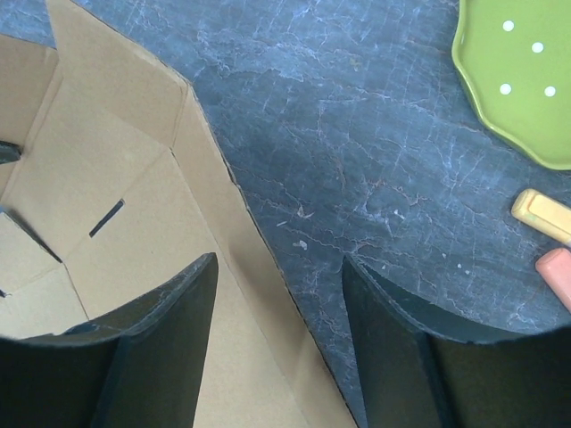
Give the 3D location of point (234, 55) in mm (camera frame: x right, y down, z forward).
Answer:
(-40, -129, 282)

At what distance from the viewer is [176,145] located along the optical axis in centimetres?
17.6

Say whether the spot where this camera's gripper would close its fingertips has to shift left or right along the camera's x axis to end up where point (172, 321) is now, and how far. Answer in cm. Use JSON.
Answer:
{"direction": "left", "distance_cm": 2.7}

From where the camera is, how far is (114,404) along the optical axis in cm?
6.1

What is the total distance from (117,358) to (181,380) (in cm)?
4.3

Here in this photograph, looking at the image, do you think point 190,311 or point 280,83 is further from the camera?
point 280,83

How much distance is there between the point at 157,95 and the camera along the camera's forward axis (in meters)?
0.157

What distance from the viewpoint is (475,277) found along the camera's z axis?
0.839ft

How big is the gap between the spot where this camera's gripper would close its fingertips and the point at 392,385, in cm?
7.4

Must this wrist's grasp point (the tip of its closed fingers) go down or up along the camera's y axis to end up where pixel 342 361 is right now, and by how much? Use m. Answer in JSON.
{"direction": "down", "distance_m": 0.090}

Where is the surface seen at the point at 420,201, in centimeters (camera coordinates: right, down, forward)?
(10.3, -1.0, 26.2)

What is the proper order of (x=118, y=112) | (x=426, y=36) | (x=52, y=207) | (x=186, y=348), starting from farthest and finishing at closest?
(x=426, y=36) → (x=52, y=207) → (x=118, y=112) → (x=186, y=348)

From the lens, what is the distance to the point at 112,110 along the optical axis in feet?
0.587

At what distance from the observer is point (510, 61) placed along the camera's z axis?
25.1 centimetres

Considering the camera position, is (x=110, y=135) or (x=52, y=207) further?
(x=52, y=207)

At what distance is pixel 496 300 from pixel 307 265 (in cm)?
14.1

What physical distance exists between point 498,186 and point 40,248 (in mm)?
354

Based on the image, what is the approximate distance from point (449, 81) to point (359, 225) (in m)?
0.130

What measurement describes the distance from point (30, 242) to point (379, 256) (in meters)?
0.269

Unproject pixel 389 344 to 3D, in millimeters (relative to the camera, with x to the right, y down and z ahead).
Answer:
(26, 32, 85)

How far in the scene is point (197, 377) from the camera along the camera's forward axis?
0.116m

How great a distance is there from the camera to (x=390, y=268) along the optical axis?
0.262 metres

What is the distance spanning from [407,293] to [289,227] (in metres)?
0.174

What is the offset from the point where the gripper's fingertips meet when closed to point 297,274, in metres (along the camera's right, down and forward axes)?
(0.012, 0.025, 0.120)

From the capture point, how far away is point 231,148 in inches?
10.97

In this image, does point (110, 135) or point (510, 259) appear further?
point (510, 259)

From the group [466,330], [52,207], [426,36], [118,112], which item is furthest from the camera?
[426,36]
